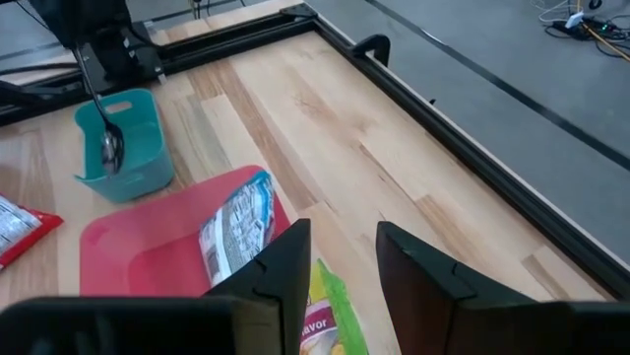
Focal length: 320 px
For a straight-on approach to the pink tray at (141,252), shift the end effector 20.6 cm to the left and 14.8 cm down.
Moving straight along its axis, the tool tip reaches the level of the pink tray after 21.0 cm.
